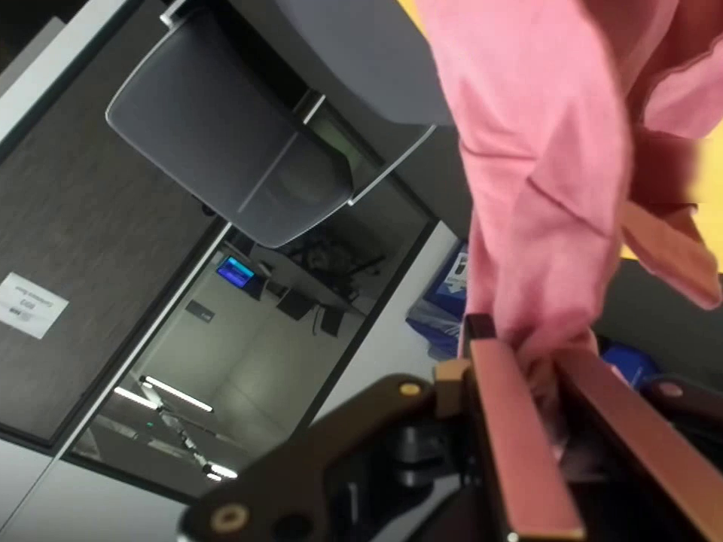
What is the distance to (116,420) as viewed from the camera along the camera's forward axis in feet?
10.72

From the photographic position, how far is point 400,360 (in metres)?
4.17

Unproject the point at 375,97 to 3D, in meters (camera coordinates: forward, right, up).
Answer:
(1.280, 0.034, 0.401)

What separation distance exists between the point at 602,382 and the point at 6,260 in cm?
307.3

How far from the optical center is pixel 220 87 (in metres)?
1.20

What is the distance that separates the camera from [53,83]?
8.558 ft

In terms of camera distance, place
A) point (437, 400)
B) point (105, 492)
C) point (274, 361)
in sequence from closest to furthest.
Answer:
point (437, 400)
point (105, 492)
point (274, 361)

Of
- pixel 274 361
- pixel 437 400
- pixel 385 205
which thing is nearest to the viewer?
pixel 437 400

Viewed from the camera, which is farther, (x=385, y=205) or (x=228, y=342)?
(x=385, y=205)

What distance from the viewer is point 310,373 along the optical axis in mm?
3957

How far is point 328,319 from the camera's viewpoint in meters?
3.98

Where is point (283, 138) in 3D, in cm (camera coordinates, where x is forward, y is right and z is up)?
(126.4, -17.4, 29.8)

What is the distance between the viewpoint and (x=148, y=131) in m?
1.22

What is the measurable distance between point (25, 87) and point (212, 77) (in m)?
1.83

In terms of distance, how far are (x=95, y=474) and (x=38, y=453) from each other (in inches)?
12.62

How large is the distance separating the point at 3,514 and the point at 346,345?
2159mm

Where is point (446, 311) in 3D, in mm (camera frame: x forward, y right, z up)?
(3949, 614, -291)

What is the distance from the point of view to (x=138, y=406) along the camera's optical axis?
10.891ft

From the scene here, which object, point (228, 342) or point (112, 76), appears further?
point (228, 342)

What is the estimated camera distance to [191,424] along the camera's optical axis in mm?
3559

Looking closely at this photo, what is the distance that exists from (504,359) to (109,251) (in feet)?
10.08

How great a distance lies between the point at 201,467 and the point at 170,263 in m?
1.40
